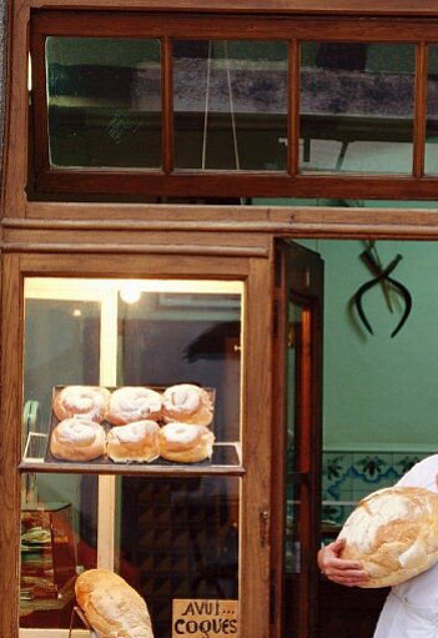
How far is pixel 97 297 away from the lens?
255 inches

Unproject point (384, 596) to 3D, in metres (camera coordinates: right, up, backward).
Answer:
(0.91, -1.51, -9.55)

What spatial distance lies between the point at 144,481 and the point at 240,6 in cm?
178

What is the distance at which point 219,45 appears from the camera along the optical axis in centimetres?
655

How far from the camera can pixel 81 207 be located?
21.2ft

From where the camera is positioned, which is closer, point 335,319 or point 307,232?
point 307,232

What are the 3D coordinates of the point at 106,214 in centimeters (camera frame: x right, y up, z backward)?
(-41, 38, -647)

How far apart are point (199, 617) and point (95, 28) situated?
86.8 inches

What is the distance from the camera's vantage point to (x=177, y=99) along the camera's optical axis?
6544 mm

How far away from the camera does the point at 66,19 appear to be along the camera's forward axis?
21.5ft

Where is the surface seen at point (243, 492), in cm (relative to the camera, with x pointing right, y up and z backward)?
(9, -63, -639)

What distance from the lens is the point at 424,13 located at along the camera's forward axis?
6.43m

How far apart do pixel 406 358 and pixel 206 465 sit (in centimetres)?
446

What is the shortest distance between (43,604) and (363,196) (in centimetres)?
191

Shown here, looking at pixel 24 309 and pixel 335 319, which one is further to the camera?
pixel 335 319

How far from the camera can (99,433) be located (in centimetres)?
645

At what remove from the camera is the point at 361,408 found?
35.1 ft

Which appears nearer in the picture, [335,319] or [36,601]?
[36,601]

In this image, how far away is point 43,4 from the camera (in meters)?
6.49

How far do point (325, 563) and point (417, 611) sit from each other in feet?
1.30

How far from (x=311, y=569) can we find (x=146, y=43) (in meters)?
2.13
